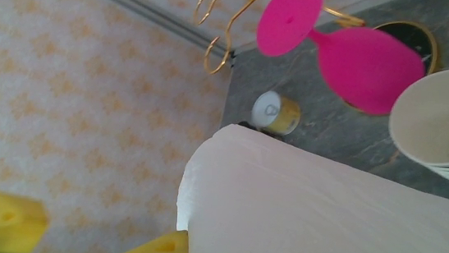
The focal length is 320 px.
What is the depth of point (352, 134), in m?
0.538
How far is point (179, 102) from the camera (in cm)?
88.8
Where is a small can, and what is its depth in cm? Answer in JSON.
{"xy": [276, 112], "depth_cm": 61.7}
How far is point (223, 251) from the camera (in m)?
0.070
